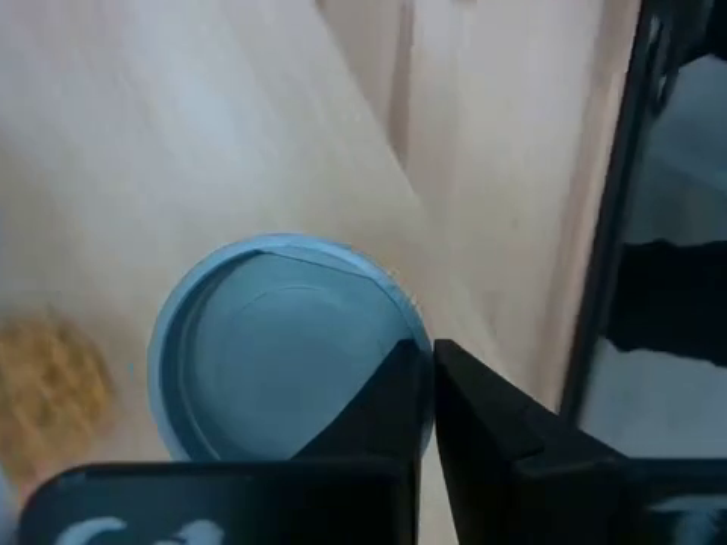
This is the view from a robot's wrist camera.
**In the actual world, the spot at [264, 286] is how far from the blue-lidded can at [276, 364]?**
19 mm

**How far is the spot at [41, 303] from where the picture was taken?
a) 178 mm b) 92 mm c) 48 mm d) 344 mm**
a

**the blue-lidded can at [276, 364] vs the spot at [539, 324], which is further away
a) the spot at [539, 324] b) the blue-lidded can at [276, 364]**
a

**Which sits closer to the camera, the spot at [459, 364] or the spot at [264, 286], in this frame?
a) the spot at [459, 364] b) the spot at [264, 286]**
a

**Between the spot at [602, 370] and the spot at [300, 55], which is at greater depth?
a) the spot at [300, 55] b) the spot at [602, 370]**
b

